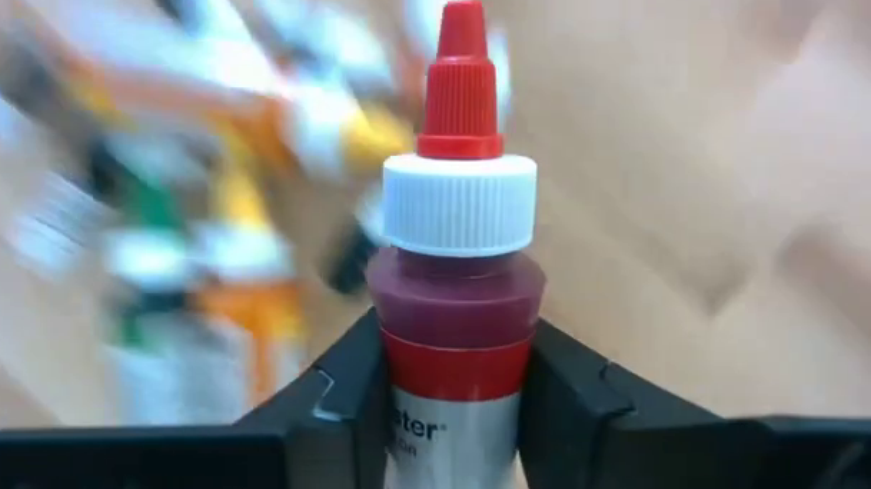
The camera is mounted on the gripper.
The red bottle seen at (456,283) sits 3.7 centimetres from the gripper's fingertips.
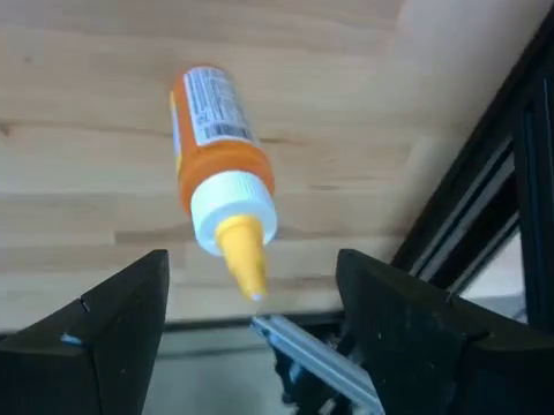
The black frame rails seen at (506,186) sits 23.4 centimetres from the gripper's fingertips.
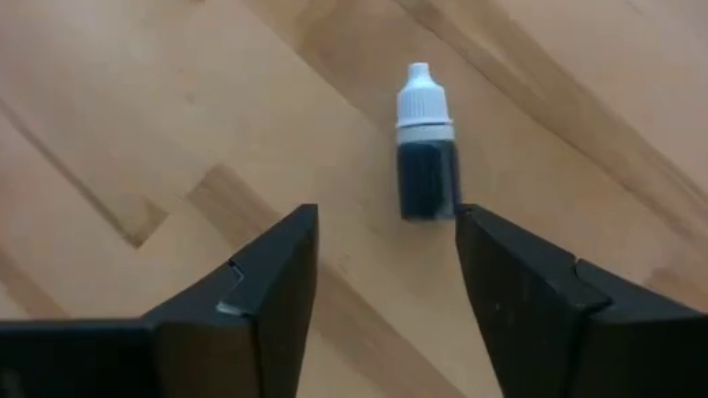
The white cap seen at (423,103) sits 4.5 centimetres from the gripper's fingertips.
